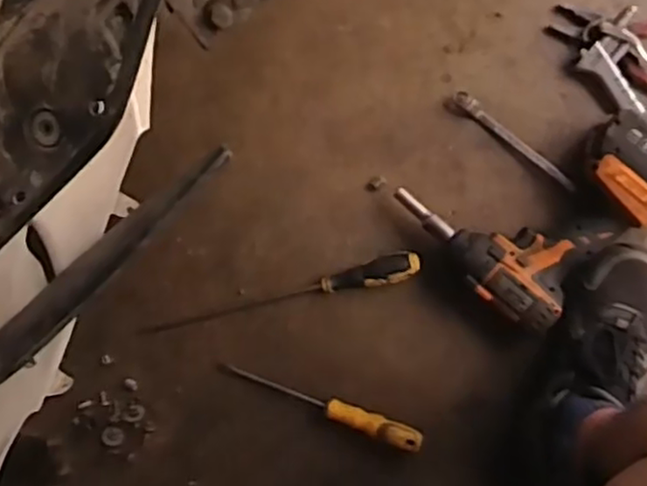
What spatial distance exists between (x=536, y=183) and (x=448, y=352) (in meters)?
0.213

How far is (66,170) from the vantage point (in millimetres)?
494

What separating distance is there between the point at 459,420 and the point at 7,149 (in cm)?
54.9

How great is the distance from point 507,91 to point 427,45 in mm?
103

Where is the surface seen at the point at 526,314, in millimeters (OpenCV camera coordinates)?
(211, 74, 704)

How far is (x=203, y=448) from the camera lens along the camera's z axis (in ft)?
2.714

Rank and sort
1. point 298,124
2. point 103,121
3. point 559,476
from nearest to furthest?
1. point 103,121
2. point 559,476
3. point 298,124

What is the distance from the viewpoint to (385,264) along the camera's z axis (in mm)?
760

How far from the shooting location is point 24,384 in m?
0.809

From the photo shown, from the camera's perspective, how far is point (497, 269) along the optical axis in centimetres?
70.4

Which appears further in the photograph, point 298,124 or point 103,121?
point 298,124

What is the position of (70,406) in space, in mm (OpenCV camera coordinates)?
(-316, 204, 846)

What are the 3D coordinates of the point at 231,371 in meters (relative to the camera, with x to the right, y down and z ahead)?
(-0.112, 0.155, 0.823)

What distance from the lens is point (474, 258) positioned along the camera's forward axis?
712mm

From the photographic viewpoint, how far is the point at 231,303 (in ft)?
2.690

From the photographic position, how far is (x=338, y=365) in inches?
31.27

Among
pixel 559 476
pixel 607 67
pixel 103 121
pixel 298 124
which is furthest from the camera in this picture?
pixel 298 124

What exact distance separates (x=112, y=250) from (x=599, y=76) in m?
0.549

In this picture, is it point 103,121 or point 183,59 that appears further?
point 183,59

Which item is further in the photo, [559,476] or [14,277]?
[14,277]

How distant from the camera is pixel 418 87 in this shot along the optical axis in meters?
0.769

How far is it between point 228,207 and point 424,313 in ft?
0.865

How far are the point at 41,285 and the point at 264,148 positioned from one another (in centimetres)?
31.4
